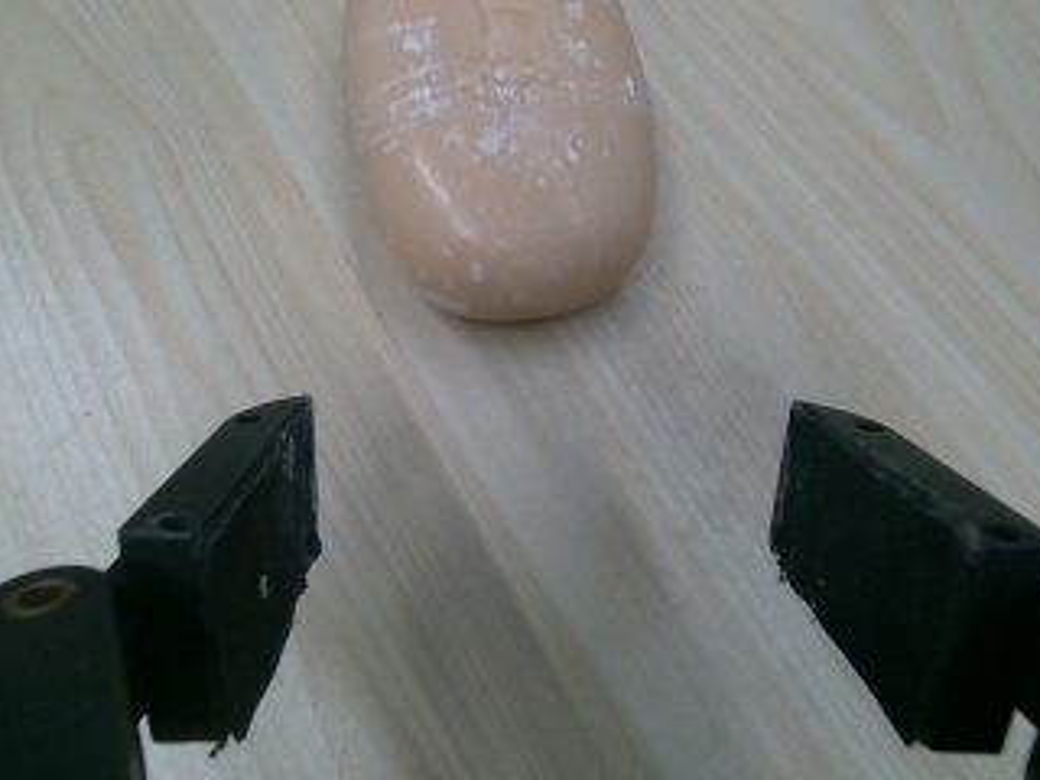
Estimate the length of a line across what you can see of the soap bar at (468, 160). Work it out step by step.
Physical span ≈ 5.4 cm
Endpoints: (359, 160), (654, 160)
Span in pixels = 654 - 359 = 295 px
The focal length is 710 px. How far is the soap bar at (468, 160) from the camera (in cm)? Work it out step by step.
Distance from the camera = focal length · physical span / span in pixels = 710 · 5.4 / 295 = 13.0 cm
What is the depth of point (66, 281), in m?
0.14
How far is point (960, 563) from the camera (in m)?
0.07
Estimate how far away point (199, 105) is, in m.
0.15
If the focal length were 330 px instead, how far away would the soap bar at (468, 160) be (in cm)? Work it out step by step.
Distance from the camera = focal length · physical span / span in pixels = 330 · 5.4 / 295 = 6.0 cm
